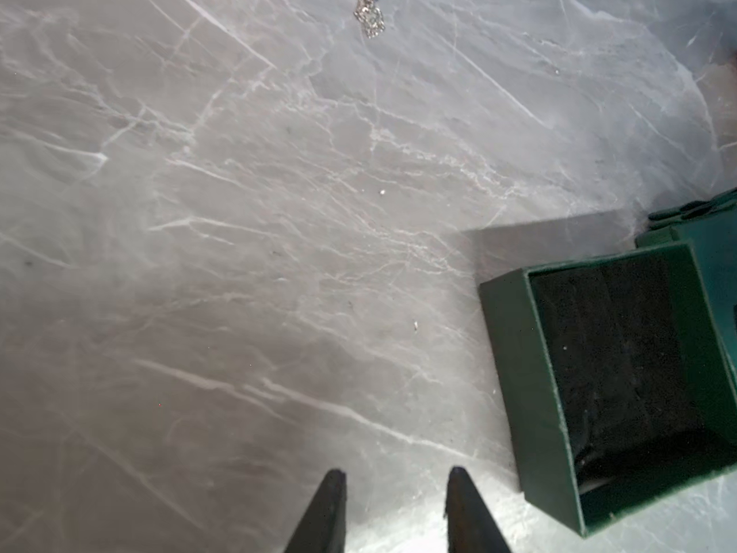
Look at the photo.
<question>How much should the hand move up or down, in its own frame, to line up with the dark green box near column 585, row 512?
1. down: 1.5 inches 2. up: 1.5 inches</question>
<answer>1.</answer>
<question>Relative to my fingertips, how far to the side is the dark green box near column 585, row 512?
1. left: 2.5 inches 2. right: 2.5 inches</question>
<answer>2.</answer>
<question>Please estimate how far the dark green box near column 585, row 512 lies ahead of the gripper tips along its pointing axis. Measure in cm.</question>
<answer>1.9 centimeters</answer>
